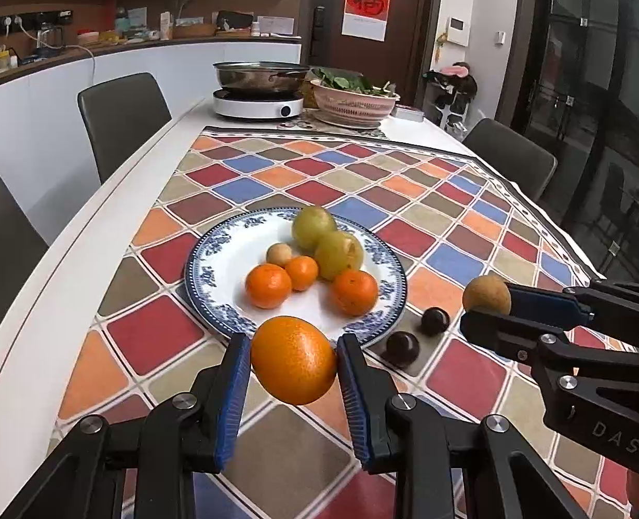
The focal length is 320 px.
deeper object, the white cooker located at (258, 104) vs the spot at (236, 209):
white cooker located at (258, 104)
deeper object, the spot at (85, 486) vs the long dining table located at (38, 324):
long dining table located at (38, 324)
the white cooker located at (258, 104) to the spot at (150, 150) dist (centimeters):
29.2
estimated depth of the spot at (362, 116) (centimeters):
75.8
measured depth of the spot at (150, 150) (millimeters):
558
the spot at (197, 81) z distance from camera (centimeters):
163.0
